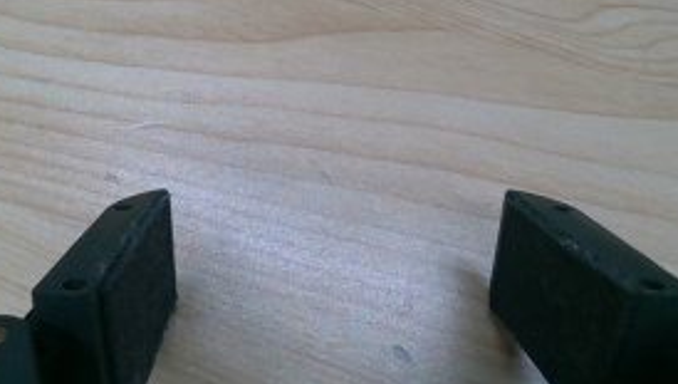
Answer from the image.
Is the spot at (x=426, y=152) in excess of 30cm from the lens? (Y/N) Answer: N.
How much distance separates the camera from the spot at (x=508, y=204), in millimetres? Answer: 92mm.
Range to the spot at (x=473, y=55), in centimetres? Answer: 14.5cm.
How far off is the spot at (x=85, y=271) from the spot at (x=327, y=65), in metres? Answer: 0.091m.
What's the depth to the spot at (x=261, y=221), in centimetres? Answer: 11.7cm.
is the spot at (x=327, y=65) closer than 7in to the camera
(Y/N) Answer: Y.
